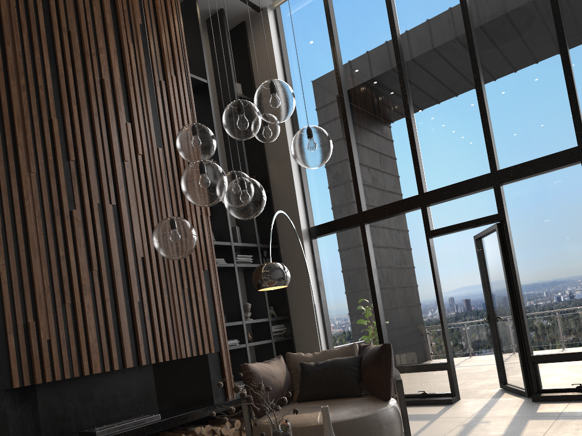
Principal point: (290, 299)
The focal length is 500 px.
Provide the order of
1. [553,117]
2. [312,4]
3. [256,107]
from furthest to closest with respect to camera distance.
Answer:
[312,4], [553,117], [256,107]

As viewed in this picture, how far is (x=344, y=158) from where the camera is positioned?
6.76m

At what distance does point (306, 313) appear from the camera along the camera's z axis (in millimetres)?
6935

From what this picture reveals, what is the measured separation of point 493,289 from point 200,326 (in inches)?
140

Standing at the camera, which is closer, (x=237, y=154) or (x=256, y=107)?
(x=256, y=107)

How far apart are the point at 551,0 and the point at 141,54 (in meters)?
4.34

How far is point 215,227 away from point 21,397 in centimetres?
322

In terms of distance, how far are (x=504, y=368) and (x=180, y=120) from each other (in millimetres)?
4913

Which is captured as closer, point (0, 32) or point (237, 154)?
point (0, 32)

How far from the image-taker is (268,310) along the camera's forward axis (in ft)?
22.1

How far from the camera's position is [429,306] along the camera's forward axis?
6.12 metres

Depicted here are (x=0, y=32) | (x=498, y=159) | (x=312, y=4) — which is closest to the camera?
(x=0, y=32)

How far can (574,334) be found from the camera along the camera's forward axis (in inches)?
204

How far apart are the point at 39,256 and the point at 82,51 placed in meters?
2.20

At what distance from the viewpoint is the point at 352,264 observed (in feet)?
22.2

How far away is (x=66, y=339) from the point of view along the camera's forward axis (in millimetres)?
4337

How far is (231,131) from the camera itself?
2351 millimetres

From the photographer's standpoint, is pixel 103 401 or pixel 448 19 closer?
pixel 103 401

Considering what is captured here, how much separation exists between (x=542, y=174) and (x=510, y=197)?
1.25ft

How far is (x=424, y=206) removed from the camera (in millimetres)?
5989

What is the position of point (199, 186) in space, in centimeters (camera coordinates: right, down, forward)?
(-45, -56, 246)

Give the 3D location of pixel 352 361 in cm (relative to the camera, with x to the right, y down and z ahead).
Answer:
(59, 60, 479)

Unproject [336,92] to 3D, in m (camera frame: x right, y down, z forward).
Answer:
(0.62, -2.82, 6.79)
